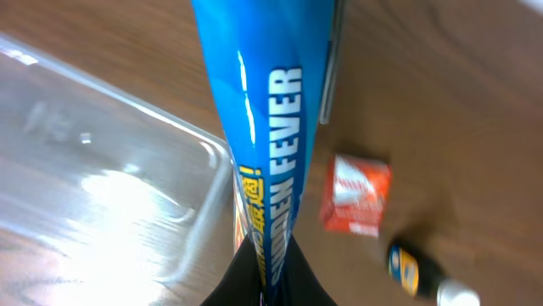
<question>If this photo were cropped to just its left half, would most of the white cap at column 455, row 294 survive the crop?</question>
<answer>no</answer>
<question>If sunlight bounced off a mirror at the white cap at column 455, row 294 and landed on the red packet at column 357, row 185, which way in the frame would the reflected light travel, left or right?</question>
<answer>left</answer>
